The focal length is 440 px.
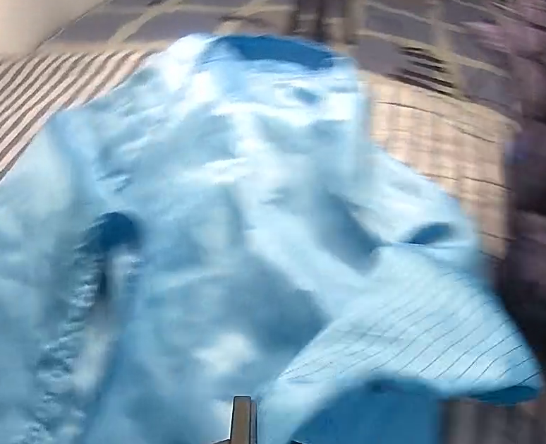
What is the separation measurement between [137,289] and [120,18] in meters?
0.53

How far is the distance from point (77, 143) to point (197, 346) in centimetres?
22.0

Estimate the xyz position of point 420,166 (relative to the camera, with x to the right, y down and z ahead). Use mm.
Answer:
(128, -50, 362)

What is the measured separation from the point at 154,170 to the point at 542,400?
0.31 m

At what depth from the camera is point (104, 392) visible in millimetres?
203

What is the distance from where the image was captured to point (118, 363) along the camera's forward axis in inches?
8.42

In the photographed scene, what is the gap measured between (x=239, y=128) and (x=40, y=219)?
0.532 feet

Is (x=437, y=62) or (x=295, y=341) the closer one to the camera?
(x=295, y=341)

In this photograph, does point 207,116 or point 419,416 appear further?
point 207,116

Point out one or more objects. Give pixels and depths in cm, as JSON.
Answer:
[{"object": "garment", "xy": [174, 255], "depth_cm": 25.6}]

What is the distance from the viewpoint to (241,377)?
0.21m

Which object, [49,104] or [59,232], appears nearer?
[59,232]

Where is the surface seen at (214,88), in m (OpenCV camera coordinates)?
(-0.049, -0.116, 0.361)

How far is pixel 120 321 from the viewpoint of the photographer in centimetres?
23.0

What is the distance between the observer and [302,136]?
312mm

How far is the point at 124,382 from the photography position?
0.679 feet

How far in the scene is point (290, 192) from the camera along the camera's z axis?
280 millimetres

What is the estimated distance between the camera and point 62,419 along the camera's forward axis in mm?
195
